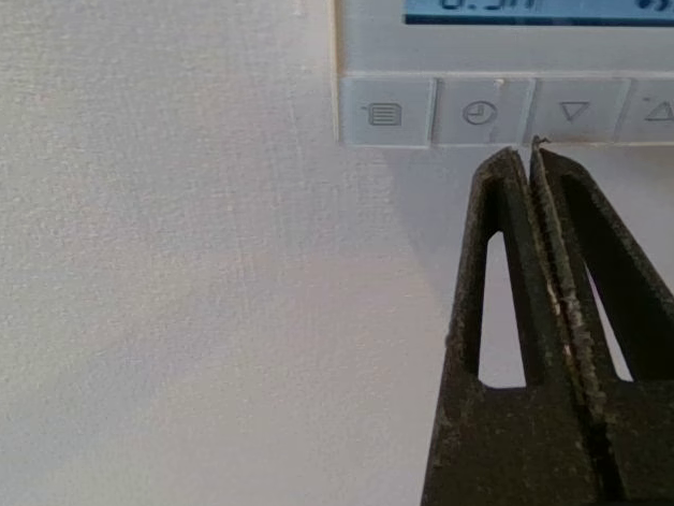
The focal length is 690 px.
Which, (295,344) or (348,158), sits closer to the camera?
(348,158)

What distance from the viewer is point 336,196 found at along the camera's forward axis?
0.500ft

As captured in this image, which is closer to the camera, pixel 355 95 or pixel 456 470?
pixel 456 470

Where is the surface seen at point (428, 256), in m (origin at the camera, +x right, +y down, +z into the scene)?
(0.023, 0.001, 0.168)

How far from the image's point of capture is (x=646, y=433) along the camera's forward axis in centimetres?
7.2

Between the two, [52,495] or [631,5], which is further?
[52,495]

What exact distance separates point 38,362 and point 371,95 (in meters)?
0.133

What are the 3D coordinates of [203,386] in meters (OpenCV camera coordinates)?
(-0.037, 0.038, 0.207)

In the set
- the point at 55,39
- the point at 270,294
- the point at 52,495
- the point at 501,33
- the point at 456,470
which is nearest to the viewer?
the point at 456,470

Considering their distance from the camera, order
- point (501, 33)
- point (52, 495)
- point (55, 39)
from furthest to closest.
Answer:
point (52, 495) > point (55, 39) > point (501, 33)

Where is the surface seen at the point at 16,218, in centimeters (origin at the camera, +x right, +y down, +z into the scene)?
(-6.7, -0.8, 15.5)

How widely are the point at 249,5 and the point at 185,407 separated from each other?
13.4cm

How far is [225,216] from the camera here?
0.513 ft

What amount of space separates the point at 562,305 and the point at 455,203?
66 mm

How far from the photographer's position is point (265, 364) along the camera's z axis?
0.656 ft

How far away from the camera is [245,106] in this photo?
0.134 meters

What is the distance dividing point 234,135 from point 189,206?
2.3 centimetres

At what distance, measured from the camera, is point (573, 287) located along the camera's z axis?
0.091 m

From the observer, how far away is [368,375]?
0.678 feet

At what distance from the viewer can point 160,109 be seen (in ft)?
0.441

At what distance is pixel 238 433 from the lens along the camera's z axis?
0.745 feet

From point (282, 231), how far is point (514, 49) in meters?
0.077

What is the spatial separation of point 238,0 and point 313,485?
18.8cm
